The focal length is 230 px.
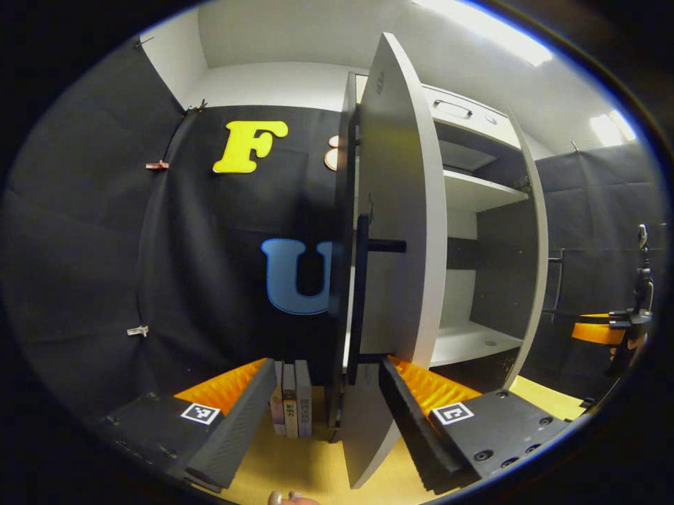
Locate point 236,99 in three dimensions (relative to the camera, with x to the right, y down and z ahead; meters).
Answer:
(-0.472, -0.843, 0.763)

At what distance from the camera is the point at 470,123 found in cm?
41.9

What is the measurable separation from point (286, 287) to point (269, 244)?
18.4 cm

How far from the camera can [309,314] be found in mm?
791

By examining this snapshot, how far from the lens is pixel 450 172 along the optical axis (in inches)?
17.48

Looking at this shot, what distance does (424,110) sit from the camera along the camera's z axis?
0.128 m

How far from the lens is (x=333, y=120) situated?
2.808 feet

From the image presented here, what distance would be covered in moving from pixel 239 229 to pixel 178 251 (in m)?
0.255

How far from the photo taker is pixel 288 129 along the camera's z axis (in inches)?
31.69

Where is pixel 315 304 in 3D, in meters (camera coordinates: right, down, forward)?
(-0.077, 0.217, 0.796)

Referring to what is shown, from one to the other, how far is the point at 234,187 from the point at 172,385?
100.4 centimetres

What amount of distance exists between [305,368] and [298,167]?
0.778 metres

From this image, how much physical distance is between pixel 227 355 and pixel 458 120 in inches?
45.38

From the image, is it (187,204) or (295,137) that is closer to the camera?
(187,204)

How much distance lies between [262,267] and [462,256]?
704 millimetres

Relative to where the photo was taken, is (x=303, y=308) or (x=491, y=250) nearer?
(x=491, y=250)

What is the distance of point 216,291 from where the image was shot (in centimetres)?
71.4

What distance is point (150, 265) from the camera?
63.3 cm

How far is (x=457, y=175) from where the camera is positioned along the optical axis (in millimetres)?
443

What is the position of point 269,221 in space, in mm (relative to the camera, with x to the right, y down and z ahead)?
(-240, -128, 774)

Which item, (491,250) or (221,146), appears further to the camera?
(221,146)
